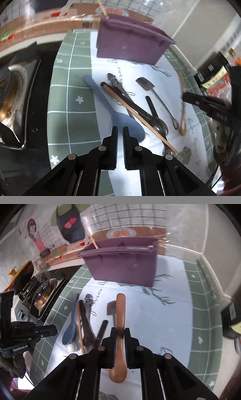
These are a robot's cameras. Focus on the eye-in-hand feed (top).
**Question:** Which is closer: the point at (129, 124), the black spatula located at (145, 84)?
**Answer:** The point at (129, 124).

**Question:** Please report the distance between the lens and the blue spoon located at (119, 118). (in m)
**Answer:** Approximately 0.163 metres.

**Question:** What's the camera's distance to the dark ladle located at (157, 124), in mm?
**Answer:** Approximately 183 millimetres.

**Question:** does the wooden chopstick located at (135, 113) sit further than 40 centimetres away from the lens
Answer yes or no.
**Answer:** No.

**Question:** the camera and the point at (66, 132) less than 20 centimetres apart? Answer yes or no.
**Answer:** Yes.

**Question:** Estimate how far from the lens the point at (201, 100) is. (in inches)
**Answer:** Approximately 5.3 inches.

